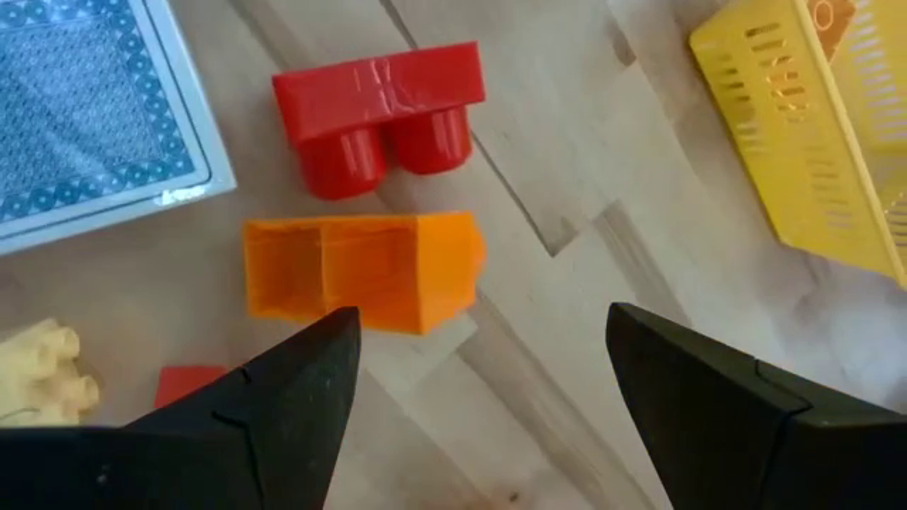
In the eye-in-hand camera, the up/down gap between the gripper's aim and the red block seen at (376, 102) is 4.9 cm up.
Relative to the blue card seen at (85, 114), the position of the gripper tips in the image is lower.
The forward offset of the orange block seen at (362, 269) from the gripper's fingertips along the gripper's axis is 2.4 cm.
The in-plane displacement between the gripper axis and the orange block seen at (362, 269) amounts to 3.5 cm left and 0.6 cm up.
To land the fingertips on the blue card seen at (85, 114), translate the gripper 10.8 cm left, 4.7 cm up and 3.1 cm forward.
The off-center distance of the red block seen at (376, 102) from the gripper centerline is 3.3 cm left.
